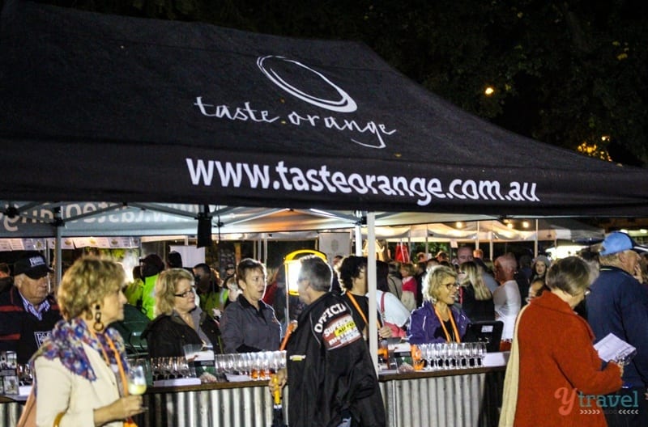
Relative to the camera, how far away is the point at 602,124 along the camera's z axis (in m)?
18.1

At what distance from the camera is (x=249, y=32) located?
7.43 m

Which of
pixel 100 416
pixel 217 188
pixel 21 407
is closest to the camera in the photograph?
pixel 100 416

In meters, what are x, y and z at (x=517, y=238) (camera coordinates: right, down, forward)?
(4.95, 0.63, 22.62)

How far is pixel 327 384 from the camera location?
539cm

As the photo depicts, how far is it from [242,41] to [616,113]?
39.9ft

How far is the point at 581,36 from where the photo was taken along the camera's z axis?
17.9m

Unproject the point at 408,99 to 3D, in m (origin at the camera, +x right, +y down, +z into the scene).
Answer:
(0.69, -0.93, 7.22)

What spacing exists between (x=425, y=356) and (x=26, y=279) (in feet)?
11.5

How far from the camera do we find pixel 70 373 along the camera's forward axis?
3.78m

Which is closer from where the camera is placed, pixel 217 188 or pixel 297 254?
pixel 217 188

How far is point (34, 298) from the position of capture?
7.74 m

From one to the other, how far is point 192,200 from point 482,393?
11.4ft

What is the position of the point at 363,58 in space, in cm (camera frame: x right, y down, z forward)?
(35, -137, 781)

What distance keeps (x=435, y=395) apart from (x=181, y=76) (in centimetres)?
316

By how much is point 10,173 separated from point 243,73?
8.40 ft

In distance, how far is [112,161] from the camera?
4660 mm

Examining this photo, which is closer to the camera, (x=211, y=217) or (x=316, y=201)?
(x=316, y=201)

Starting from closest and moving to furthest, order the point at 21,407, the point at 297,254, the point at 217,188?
the point at 217,188, the point at 21,407, the point at 297,254

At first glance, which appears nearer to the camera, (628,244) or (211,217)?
(628,244)

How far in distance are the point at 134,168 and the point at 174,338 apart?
8.44 ft

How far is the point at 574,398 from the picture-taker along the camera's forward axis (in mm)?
5375

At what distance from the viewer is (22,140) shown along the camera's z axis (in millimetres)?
4527
